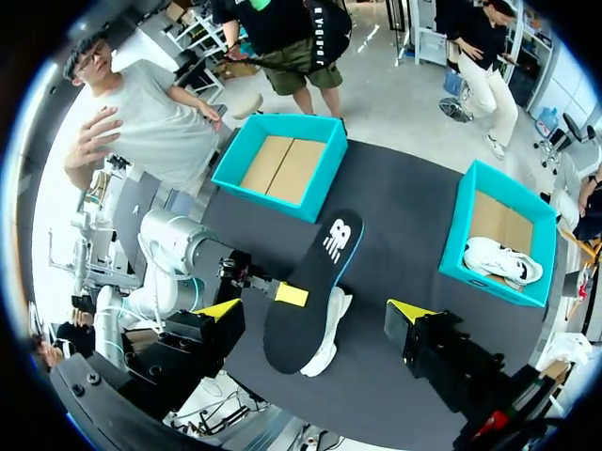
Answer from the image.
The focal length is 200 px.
What's the as-the-crow-flies distance from point (x=343, y=353) to the insole at (x=311, y=291)? Reply in plain English. The distance is about 372 millimetres.
What margin of depth does point (x=348, y=329) have over the insole at (x=311, y=291)? Reply in plain English. Approximately 252 millimetres.
Which is closer to where the photo was taken from, point (x=343, y=353) or point (x=416, y=98)? Reply in plain English. Point (x=343, y=353), it seems.
Check whether point (x=235, y=197) lies at a greater depth than point (x=344, y=351). Yes or no? yes
What's the camera's distance to point (x=432, y=90)? Reply in plain English. Roughly 1451 millimetres from the viewpoint.
